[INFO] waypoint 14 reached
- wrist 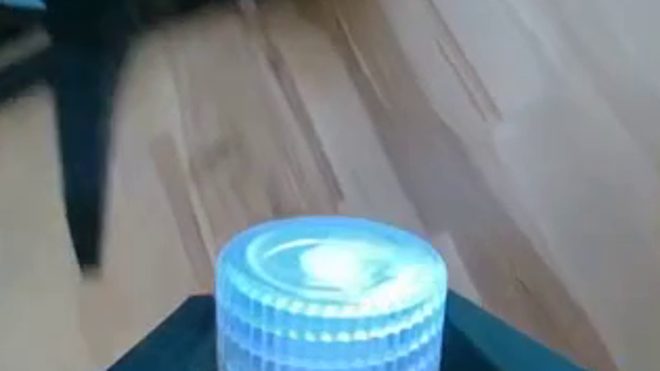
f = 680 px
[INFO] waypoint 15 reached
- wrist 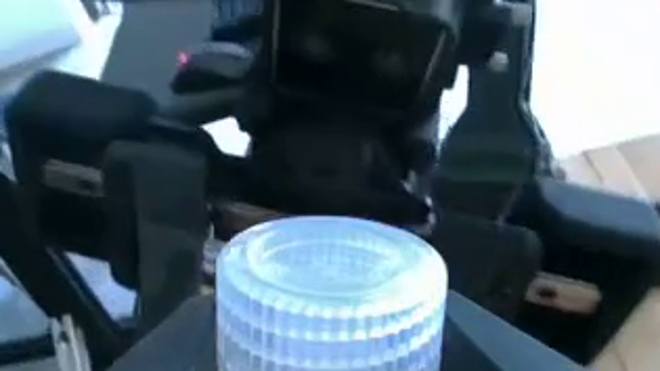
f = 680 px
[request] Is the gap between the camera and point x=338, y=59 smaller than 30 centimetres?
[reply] yes
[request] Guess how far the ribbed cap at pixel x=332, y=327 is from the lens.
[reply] about 7.9 centimetres
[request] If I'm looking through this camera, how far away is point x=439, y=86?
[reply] about 17.6 centimetres
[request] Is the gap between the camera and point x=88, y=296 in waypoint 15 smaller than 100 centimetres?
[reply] yes
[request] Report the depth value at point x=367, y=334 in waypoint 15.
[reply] about 8.0 centimetres
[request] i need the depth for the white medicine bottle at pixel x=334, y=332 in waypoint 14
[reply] about 8.2 centimetres
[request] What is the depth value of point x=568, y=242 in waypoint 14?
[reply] about 36.2 centimetres
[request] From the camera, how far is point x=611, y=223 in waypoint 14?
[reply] about 36.2 centimetres
